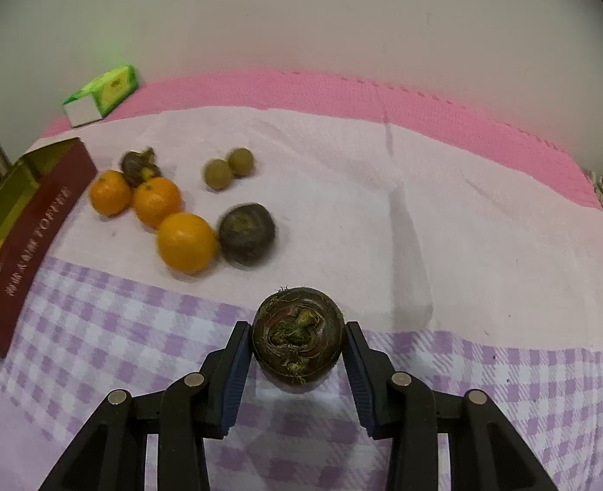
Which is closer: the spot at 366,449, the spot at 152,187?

spot at 366,449

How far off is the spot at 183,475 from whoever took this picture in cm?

3.8

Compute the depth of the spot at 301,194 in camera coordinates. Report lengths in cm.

20.2

